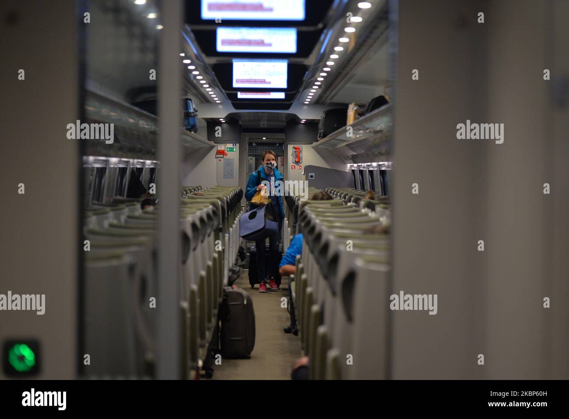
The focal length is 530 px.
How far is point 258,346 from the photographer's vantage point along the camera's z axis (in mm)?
5305

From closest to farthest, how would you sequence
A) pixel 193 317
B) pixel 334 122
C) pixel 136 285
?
pixel 136 285
pixel 193 317
pixel 334 122

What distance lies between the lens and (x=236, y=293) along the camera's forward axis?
4875mm

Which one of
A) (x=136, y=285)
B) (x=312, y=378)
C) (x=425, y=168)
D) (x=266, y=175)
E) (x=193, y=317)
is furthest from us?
(x=266, y=175)

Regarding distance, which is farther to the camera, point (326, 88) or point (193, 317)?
point (326, 88)

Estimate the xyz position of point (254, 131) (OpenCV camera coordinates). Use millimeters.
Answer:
(-814, -2090, 14070)

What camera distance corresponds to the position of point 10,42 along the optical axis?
2.19 meters

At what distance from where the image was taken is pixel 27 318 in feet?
7.32

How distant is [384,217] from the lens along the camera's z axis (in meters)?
4.26

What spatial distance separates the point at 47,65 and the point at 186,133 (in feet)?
19.0

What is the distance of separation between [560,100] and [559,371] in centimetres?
114

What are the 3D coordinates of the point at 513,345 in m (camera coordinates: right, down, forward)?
(0.96, 0.57, 2.20)

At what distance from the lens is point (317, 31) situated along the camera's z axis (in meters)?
4.21

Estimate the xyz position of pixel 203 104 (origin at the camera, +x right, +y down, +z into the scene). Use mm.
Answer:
(-1831, -2354, 11859)

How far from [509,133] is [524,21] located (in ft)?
1.49

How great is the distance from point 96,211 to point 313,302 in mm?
1857

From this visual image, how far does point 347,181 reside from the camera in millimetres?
13422

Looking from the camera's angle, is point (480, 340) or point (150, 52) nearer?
point (150, 52)

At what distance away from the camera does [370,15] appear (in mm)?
4551

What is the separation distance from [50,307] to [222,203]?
394cm

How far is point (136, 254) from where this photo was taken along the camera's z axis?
1774 mm

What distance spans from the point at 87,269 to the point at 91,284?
2.0 inches

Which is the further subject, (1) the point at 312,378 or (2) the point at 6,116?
(1) the point at 312,378
